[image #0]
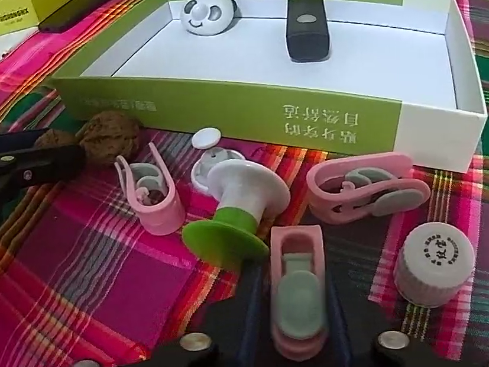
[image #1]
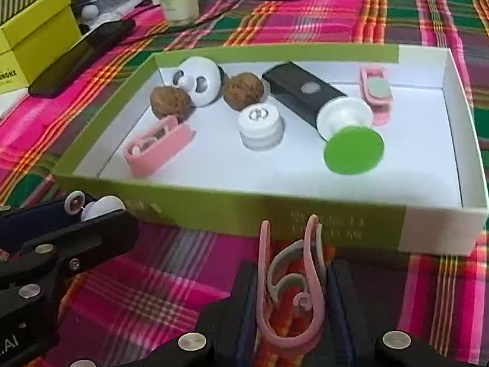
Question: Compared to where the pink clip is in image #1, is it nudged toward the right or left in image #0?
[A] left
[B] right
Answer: [B]

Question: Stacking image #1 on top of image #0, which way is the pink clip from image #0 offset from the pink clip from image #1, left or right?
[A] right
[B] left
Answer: [A]

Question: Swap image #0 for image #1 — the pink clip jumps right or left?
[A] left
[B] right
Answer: [A]

